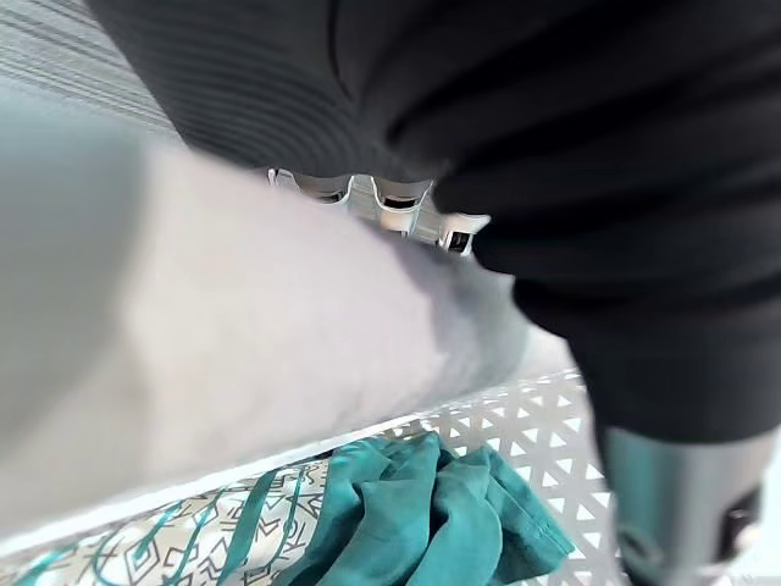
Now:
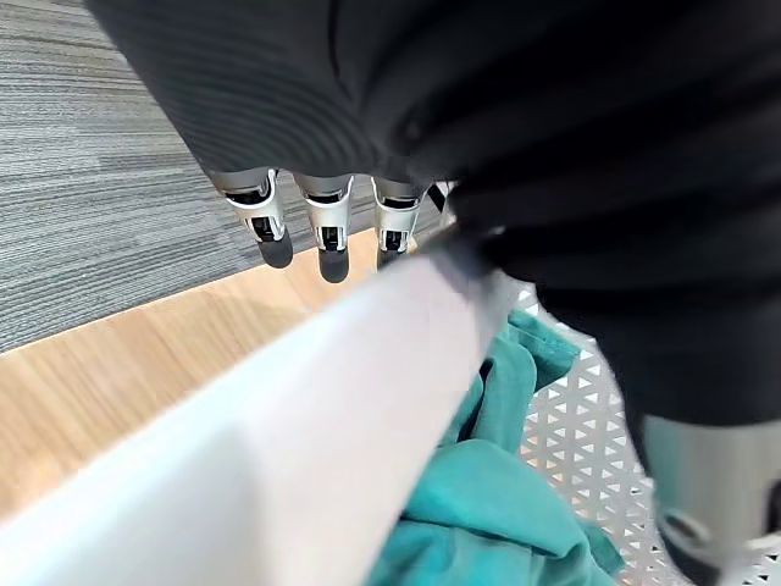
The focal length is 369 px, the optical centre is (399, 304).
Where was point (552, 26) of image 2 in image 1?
on the gripper
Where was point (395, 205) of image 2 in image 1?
on the gripper
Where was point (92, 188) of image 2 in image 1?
hidden
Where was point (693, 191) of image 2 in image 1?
on the gripper
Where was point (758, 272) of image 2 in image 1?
on the gripper
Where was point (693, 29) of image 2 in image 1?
on the gripper
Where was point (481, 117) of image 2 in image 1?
on the gripper
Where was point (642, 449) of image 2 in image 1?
on the gripper
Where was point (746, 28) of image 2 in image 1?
on the gripper
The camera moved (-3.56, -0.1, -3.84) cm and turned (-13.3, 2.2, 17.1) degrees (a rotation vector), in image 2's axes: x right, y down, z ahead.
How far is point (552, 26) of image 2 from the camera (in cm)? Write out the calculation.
Match in image 1: it moves with the camera, so can't triangulate
Depth by eye ≈ 4.4 cm
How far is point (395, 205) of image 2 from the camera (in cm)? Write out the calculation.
Match in image 1: it moves with the camera, so can't triangulate
Depth by eye ≈ 14.0 cm
